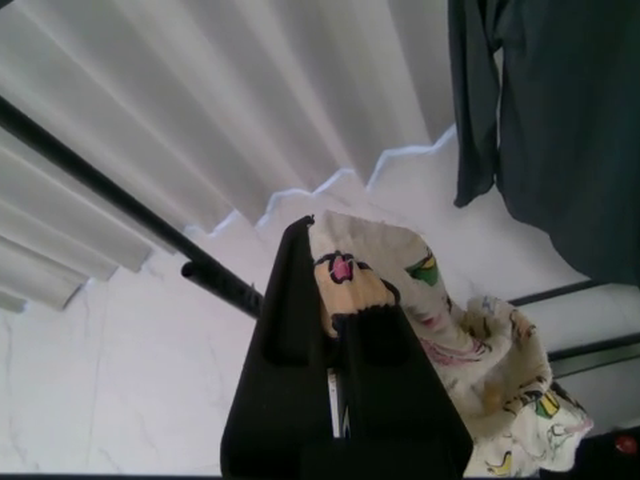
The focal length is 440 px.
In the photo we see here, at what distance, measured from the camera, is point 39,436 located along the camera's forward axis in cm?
143.5

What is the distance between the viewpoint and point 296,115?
1212 millimetres

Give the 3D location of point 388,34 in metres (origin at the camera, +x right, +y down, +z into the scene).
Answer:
(0.158, -0.481, 1.029)

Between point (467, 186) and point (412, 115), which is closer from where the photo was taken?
point (467, 186)

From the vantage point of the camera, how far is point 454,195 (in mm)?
1304

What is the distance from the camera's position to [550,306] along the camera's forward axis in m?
1.085

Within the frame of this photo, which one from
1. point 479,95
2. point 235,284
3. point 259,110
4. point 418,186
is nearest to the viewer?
point 479,95

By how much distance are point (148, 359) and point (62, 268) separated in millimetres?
528

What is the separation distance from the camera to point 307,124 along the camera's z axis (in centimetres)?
125.2

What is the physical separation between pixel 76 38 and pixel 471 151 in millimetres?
818

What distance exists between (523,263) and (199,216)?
1.008m

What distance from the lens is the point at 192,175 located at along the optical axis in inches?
51.55

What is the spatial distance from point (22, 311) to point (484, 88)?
196.5 cm

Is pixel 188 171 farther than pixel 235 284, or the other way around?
pixel 188 171

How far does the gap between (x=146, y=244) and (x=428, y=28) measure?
3.869ft

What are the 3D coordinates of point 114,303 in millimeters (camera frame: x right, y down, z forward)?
(-784, 242, 1586)

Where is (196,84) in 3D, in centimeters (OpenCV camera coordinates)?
(-30.5, -38.5, 105.1)

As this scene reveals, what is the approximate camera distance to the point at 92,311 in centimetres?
160.7

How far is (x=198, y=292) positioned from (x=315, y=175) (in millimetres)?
569

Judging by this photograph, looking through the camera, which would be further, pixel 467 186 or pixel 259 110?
pixel 259 110

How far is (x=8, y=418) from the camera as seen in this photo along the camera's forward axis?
151.9cm

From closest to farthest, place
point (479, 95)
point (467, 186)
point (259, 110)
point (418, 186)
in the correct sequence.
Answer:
1. point (479, 95)
2. point (467, 186)
3. point (259, 110)
4. point (418, 186)

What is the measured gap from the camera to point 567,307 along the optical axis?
3.513ft
